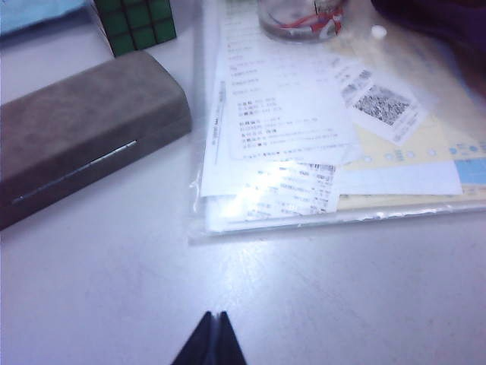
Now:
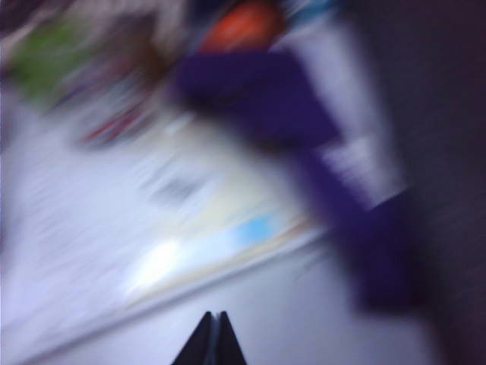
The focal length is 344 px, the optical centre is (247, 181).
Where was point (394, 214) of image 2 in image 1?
out of view
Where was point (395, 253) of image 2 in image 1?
out of view
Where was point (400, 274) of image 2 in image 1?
out of view
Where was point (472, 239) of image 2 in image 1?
out of view
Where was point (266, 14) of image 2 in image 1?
out of view
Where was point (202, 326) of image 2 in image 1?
on the gripper
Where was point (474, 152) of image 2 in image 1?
out of view
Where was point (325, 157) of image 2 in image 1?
out of view
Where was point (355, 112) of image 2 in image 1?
out of view
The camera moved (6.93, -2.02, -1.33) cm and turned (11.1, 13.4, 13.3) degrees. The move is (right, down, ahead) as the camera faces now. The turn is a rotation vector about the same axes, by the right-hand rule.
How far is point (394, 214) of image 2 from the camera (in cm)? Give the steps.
In image 1: out of view, so can't triangulate
Estimated depth ≈ 21.4 cm
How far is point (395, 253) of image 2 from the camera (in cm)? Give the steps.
In image 1: out of view, so can't triangulate
Estimated depth ≈ 20.8 cm
